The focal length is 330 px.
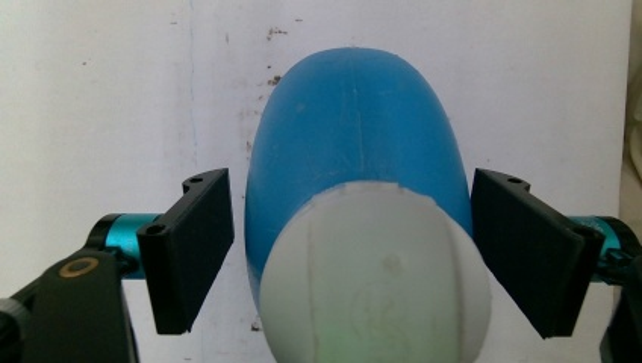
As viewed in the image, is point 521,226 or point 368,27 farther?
point 368,27

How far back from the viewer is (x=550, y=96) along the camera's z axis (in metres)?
0.225

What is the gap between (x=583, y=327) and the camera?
0.235 metres

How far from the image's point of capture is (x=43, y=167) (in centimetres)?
23.7

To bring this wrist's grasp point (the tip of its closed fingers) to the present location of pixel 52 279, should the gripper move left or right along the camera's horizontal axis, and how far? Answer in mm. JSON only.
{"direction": "left", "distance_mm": 59}

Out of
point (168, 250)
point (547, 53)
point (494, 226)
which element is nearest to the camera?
point (168, 250)

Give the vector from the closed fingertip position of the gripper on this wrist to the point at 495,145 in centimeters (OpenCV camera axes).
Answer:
(11.2, -3.2, 11.5)

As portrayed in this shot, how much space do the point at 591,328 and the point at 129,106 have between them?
36.7cm

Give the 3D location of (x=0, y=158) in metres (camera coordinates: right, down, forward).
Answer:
(-0.233, -0.017, 0.237)

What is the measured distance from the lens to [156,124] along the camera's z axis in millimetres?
233

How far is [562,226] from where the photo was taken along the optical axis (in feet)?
0.238

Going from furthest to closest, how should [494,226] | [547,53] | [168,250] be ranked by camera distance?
[547,53] → [494,226] → [168,250]

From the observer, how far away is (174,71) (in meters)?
0.230

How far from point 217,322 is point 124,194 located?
0.116 meters

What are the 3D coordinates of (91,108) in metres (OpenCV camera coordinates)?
(-0.164, -0.053, 0.233)

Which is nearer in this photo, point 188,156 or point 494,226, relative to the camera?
point 494,226

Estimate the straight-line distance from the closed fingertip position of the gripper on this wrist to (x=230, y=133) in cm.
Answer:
14.5

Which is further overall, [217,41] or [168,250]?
[217,41]

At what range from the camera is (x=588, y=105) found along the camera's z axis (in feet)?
0.739

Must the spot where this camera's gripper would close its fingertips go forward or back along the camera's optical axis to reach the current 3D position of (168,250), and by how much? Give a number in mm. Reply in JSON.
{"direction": "back", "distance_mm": 42}

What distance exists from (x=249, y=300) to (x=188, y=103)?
0.485 ft

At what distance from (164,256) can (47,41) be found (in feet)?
0.829

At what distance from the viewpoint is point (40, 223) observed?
0.240 meters

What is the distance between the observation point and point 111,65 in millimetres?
230

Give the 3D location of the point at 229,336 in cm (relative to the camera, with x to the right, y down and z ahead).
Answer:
(-6.8, 11.5, 24.3)

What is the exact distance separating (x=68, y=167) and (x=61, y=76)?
65mm

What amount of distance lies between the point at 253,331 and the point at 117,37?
0.764ft
